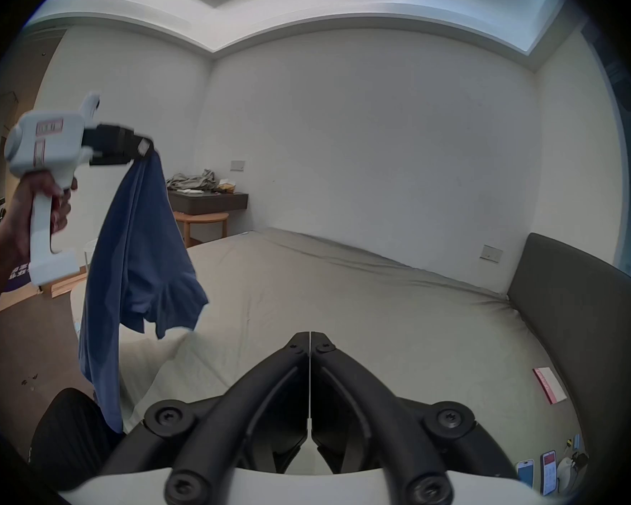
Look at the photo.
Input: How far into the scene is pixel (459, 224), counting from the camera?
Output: 113.6cm
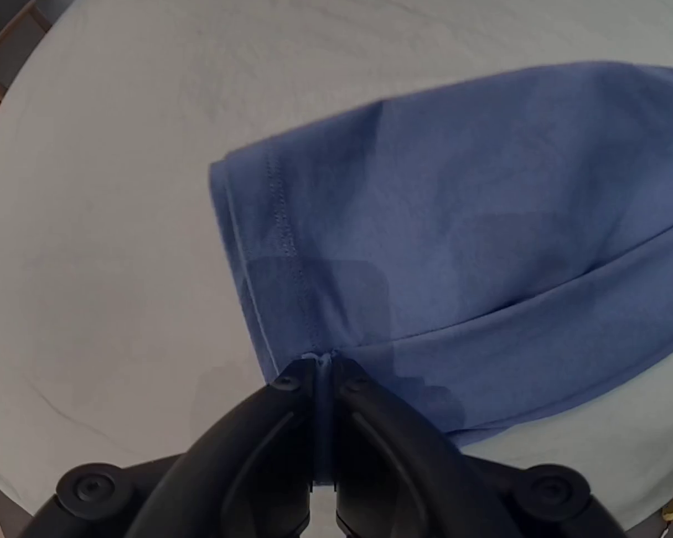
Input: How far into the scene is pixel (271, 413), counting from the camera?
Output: 7.9cm
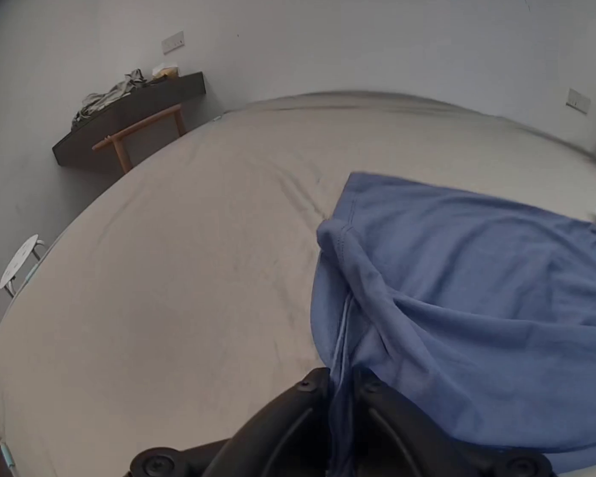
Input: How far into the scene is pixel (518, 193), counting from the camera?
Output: 28.9cm
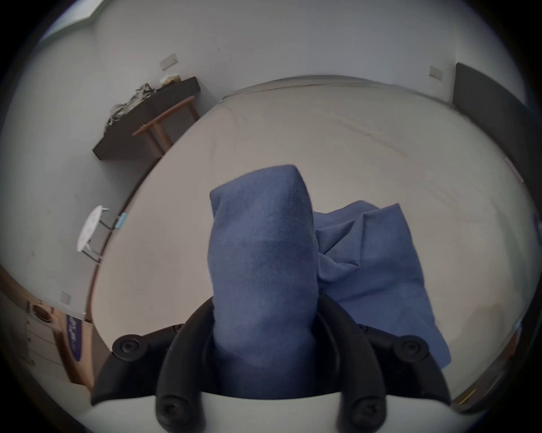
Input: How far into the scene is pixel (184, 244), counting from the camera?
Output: 22.2cm
